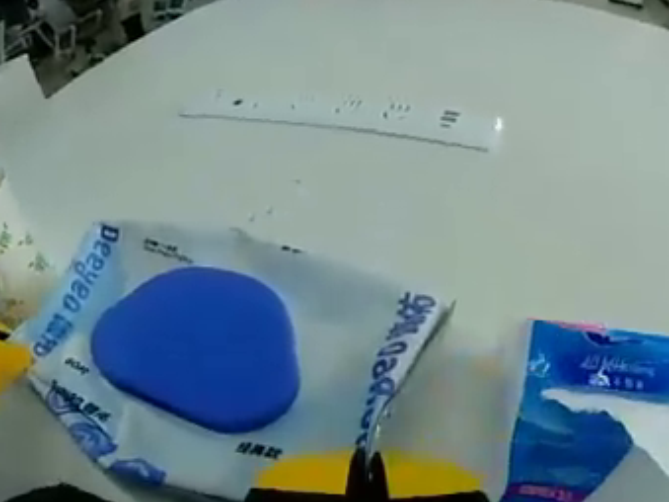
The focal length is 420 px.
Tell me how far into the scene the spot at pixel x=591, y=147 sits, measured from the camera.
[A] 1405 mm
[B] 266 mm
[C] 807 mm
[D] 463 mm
[B]
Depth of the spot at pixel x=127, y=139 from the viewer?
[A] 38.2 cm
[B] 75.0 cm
[A]
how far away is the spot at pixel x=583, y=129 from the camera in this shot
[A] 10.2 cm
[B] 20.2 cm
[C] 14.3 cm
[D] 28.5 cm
[D]
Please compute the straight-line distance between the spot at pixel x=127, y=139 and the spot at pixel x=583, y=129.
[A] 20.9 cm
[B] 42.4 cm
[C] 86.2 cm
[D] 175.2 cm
[B]
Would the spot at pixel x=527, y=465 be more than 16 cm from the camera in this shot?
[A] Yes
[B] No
[B]
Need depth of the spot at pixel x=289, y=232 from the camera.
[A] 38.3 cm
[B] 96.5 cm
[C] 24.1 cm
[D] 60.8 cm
[C]
